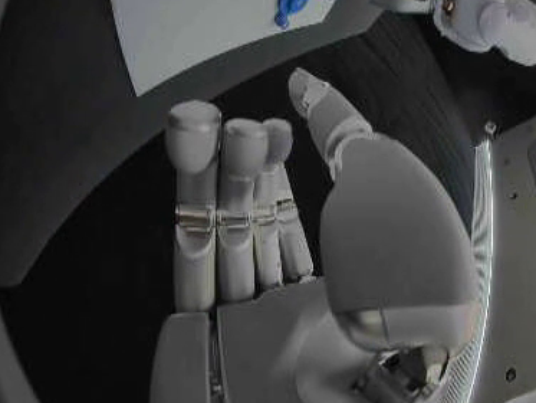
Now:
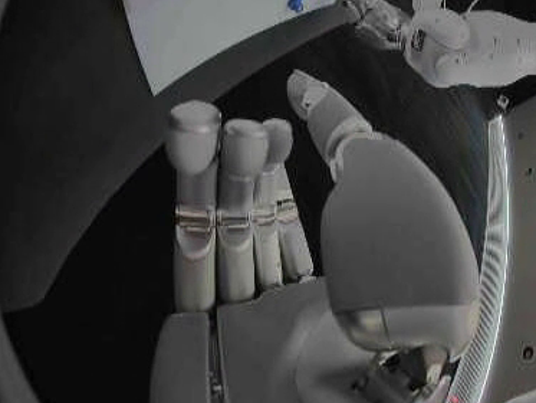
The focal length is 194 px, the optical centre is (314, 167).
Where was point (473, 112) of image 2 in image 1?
[460, 139]
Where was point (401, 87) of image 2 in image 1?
[389, 109]
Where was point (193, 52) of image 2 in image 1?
[177, 58]
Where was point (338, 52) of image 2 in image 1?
[328, 70]
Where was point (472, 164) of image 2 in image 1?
[457, 189]
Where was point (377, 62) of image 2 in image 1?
[366, 83]
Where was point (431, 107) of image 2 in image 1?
[418, 130]
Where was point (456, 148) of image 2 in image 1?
[441, 172]
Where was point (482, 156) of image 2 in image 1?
[467, 181]
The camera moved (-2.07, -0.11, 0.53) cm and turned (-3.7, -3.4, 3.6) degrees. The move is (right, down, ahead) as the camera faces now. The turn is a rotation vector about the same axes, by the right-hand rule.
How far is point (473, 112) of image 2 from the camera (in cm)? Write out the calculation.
Match in image 1: (460, 139)
Lens distortion: too large to triangulate
Depth by eye ≈ 176.2 cm
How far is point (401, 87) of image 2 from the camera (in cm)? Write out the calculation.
Match in image 1: (389, 109)
Lens distortion: too large to triangulate
Depth by eye ≈ 108.6 cm
